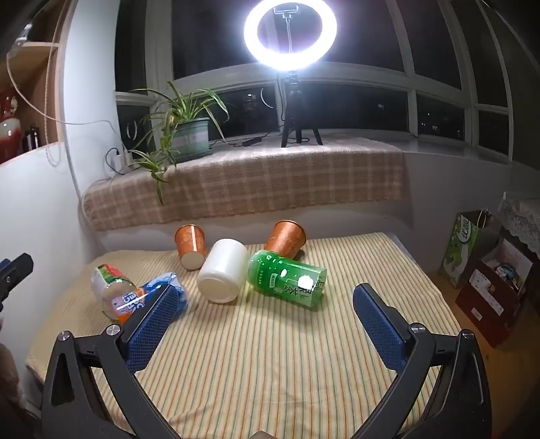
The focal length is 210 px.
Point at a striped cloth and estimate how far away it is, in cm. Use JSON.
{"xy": [270, 355], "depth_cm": 23.1}
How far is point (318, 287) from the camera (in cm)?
27.9
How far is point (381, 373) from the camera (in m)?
0.174
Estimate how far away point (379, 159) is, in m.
0.416
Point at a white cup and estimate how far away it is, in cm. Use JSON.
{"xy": [222, 275], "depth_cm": 29.6}
